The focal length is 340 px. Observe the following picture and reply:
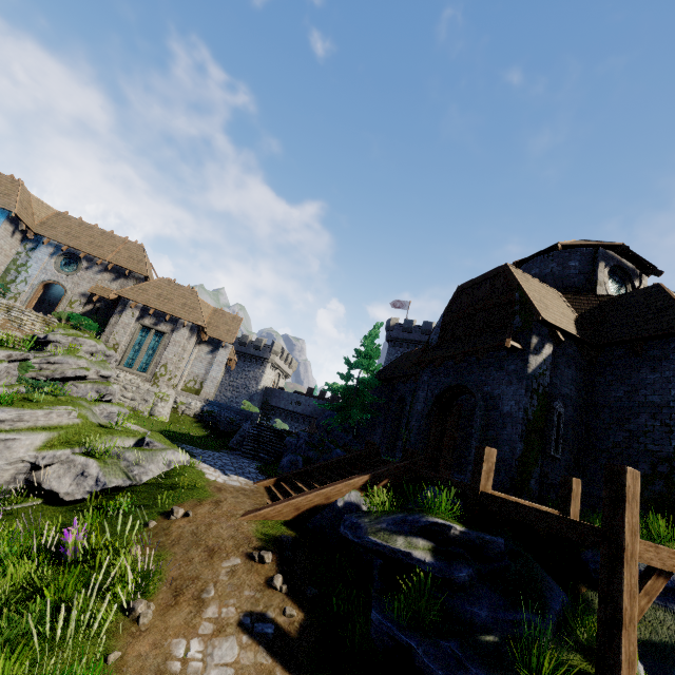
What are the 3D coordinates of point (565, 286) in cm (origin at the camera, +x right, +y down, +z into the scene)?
(1053, -236, 1557)

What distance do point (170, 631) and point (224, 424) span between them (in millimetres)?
20686

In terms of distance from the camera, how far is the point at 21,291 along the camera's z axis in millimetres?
26312

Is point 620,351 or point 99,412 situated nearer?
point 620,351

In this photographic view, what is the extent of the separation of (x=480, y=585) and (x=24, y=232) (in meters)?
36.8

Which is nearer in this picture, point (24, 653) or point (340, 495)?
point (24, 653)

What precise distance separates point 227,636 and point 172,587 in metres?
1.44

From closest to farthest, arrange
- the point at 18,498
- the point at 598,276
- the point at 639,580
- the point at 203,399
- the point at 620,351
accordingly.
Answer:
1. the point at 639,580
2. the point at 18,498
3. the point at 620,351
4. the point at 598,276
5. the point at 203,399

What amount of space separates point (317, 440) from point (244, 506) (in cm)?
863

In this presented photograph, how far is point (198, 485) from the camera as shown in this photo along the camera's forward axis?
400 inches

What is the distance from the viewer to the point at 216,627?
596cm

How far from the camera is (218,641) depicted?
5730 mm

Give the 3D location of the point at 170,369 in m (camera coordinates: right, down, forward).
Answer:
(-13.03, 2.51, 26.31)

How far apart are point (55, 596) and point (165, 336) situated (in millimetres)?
23383

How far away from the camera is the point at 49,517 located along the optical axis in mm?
8414

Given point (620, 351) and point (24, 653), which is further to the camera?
point (620, 351)

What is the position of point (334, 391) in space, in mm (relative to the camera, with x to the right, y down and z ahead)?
(-194, 3988, 24781)

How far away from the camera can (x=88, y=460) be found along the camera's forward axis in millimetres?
9500

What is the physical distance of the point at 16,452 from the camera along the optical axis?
884 cm

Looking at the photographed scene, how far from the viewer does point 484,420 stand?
11930 mm

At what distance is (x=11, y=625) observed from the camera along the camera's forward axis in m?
5.04

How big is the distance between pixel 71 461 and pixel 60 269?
2549cm

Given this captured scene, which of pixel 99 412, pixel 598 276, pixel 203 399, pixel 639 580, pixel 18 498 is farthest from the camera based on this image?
pixel 203 399
